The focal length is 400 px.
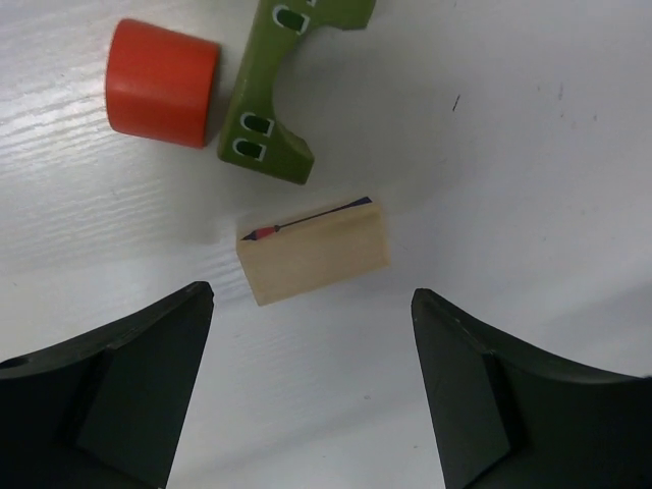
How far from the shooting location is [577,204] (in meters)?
0.191

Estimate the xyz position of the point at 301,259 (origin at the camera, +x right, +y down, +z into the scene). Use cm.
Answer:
(-1.0, 0.4, 16.3)

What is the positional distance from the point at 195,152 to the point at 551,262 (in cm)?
18.0

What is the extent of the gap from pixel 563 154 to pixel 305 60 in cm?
12.2

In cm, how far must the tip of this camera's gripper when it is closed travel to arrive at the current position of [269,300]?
2.7

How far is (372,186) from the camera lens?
0.169 meters

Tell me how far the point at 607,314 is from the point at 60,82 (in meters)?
0.287

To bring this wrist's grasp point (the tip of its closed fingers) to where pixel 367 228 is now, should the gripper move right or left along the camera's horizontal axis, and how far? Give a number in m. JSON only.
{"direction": "right", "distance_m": 0.023}

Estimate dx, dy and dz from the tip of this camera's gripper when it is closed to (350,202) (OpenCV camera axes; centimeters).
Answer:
(1.7, -3.6, 2.1)

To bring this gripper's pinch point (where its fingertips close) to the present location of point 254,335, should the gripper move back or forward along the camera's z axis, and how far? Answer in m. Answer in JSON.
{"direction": "forward", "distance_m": 0.044}

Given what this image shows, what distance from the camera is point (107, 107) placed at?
12.5 centimetres

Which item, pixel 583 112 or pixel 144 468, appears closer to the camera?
pixel 144 468

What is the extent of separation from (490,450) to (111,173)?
0.149 m

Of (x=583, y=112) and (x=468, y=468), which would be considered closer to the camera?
(x=468, y=468)

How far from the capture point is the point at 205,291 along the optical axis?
0.149 meters

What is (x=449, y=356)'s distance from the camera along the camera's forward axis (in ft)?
0.343

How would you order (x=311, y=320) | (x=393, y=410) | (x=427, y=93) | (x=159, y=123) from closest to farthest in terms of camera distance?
(x=159, y=123)
(x=427, y=93)
(x=311, y=320)
(x=393, y=410)

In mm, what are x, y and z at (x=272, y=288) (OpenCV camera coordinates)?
(-22, 17, 167)

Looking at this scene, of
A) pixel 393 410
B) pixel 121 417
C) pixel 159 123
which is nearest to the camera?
pixel 121 417

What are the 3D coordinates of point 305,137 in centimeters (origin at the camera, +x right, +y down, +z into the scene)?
(-0.8, -4.3, 15.5)

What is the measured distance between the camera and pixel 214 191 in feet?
0.519

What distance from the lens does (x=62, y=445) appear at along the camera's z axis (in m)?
0.068

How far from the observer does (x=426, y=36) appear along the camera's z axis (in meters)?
0.145

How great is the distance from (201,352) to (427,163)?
0.116 m

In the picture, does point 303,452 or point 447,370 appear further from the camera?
point 303,452

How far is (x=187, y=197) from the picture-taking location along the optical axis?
0.157m

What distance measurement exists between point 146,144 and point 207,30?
0.149 ft
